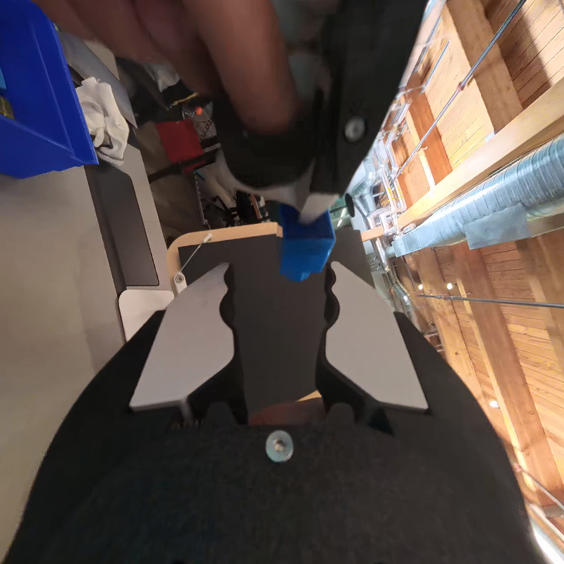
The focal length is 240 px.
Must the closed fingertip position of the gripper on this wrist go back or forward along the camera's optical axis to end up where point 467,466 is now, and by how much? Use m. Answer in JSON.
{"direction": "back", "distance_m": 0.093}

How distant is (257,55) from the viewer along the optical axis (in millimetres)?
63

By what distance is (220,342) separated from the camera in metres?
0.078

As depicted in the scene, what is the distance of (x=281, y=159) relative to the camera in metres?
0.088

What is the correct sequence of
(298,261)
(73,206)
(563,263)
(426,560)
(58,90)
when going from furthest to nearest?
(563,263), (73,206), (58,90), (298,261), (426,560)

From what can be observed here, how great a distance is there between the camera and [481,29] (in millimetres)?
2441

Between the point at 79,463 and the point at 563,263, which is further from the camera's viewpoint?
the point at 563,263

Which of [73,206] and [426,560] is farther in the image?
[73,206]

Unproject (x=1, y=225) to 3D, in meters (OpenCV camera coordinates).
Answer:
(-0.324, -0.065, 0.273)

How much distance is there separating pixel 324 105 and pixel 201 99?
1.448 meters

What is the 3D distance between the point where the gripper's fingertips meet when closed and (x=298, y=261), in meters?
0.016

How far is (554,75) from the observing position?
6.702 feet

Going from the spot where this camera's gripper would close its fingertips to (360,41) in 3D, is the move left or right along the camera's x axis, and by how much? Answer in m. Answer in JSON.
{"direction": "right", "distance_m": 0.019}

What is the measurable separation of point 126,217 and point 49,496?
53.8 centimetres

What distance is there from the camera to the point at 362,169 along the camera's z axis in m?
4.979

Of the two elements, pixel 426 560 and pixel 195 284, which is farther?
pixel 195 284

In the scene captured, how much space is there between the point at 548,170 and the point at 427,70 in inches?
124.63

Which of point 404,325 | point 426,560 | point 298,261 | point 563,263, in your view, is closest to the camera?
point 426,560

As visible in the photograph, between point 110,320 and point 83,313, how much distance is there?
0.138 feet

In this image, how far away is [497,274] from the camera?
3380 mm

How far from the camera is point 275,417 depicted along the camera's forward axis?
320 mm

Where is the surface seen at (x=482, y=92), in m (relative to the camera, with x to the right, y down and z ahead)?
(2.071, -1.956, 2.441)

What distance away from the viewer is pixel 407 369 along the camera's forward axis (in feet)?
0.228

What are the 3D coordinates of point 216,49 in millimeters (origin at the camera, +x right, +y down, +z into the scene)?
(-18, -62, 63)

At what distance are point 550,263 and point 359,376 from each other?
3451 millimetres

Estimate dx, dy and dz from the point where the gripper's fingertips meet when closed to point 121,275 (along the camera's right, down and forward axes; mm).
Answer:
(-285, -1, 278)

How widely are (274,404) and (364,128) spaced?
0.386 metres
